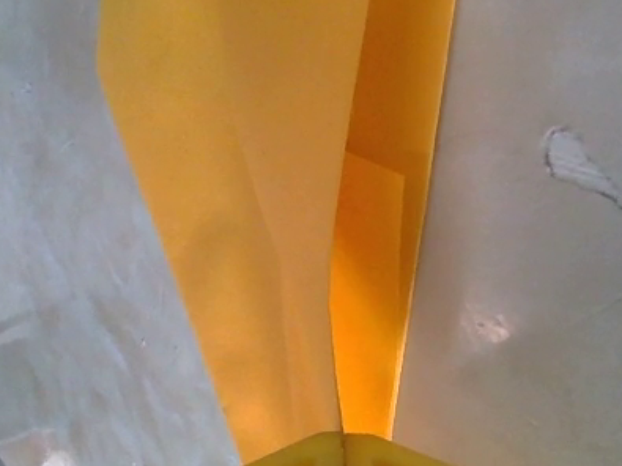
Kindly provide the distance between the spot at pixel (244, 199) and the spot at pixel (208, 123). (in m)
about 0.018 meters

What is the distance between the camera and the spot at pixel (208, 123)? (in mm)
about 127 millimeters

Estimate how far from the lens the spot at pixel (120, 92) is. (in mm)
about 153 millimeters

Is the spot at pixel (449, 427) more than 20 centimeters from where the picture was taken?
nope

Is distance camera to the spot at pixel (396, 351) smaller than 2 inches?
nope

